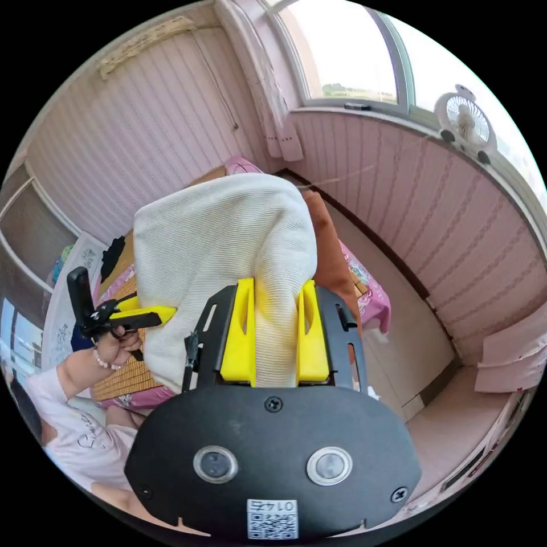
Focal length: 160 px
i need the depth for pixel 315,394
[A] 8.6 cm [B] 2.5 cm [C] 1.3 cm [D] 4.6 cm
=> D
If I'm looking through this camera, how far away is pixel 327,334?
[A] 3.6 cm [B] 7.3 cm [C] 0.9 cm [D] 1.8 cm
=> B
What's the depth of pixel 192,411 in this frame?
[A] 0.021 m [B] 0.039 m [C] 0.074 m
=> B
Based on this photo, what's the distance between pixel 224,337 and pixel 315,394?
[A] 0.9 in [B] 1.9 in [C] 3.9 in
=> B
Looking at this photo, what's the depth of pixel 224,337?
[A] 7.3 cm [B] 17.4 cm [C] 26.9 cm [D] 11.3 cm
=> A
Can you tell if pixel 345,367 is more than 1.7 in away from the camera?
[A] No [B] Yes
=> B
